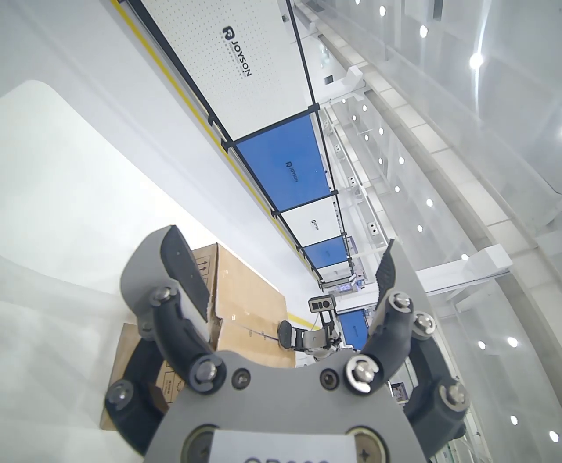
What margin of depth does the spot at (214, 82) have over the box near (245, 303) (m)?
About 1.539 meters further away.
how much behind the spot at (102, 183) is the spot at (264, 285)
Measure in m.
That's about 0.121 meters.
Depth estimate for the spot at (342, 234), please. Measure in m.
Close to 4.199 meters.
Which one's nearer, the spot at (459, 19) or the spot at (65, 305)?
The spot at (65, 305) is in front.
